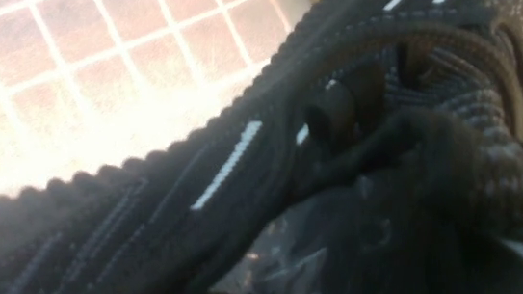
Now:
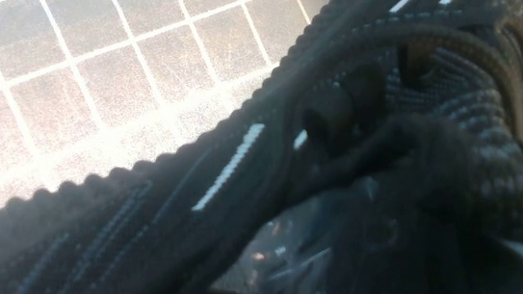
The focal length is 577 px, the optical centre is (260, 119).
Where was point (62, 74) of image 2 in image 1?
[55, 82]
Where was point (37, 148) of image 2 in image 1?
[34, 152]
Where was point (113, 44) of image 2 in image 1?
[102, 52]
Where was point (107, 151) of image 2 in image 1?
[100, 154]
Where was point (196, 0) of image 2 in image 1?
[180, 8]
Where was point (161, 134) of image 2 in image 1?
[151, 136]
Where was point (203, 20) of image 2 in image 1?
[187, 27]
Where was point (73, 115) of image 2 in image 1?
[67, 120]
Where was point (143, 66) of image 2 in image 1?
[131, 72]
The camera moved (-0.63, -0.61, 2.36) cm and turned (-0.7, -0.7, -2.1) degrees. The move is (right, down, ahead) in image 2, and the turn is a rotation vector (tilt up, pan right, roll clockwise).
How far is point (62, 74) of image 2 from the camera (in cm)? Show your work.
Match in image 1: (55, 82)
Lens distortion: small
Without the rotation = (55, 82) rotated by (0.7, 0.7, 2.1) degrees = (64, 68)
Shift in y = 68 − 74 = -6 px, too small to triangulate
Depth by eye ≈ 34.4 cm
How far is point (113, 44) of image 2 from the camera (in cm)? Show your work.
Match in image 1: (102, 52)
Lens distortion: small
Without the rotation = (102, 52) rotated by (0.7, 0.7, 2.1) degrees = (112, 39)
Shift in y = 39 − 44 = -5 px, too small to triangulate
Depth by eye ≈ 35.7 cm
